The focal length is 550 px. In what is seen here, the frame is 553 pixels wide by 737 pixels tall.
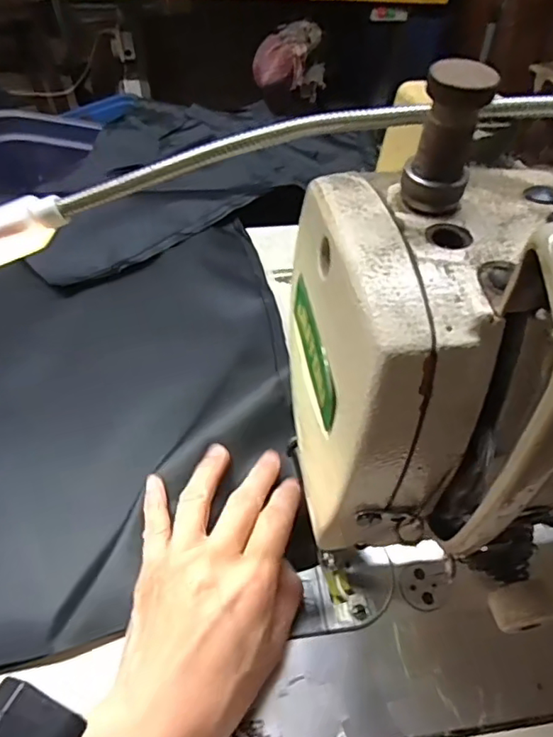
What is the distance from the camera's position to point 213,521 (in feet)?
0.976

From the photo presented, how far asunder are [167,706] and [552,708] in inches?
7.75

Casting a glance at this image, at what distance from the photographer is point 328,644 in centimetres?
29.6

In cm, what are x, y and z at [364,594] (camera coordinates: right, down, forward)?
(5.0, 13.0, 31.4)

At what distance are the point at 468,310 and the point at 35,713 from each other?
0.201 metres

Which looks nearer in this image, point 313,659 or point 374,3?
point 313,659

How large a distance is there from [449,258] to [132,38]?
5.451 feet

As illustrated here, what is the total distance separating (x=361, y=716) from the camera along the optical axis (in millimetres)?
275

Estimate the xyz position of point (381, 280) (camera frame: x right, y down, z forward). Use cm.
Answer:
(2.5, -2.1, 12.8)

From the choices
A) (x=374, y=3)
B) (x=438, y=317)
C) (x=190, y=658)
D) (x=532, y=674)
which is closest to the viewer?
(x=438, y=317)

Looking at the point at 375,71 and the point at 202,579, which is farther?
the point at 375,71

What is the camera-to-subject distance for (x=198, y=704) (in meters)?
0.238

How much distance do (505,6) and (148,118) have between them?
180.6 centimetres

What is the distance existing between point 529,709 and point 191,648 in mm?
178

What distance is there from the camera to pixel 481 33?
212.6cm

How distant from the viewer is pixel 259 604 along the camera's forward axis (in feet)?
0.852

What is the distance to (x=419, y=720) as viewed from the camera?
27.5 centimetres

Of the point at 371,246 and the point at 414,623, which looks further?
the point at 414,623

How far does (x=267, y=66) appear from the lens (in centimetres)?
134.9

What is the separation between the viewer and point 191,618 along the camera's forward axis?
255mm

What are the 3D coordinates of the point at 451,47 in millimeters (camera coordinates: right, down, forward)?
(698, -1281, 2183)

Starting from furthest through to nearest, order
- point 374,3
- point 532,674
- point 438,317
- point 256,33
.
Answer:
1. point 256,33
2. point 374,3
3. point 532,674
4. point 438,317

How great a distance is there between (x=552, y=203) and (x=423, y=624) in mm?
243
